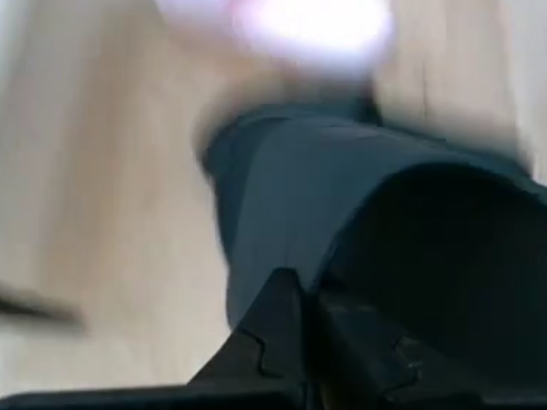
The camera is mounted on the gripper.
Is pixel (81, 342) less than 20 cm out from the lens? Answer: No
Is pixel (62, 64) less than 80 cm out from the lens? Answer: Yes
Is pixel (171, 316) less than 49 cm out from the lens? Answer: Yes
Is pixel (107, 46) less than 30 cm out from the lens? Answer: No
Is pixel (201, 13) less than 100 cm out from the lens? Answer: Yes
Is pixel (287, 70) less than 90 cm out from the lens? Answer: Yes
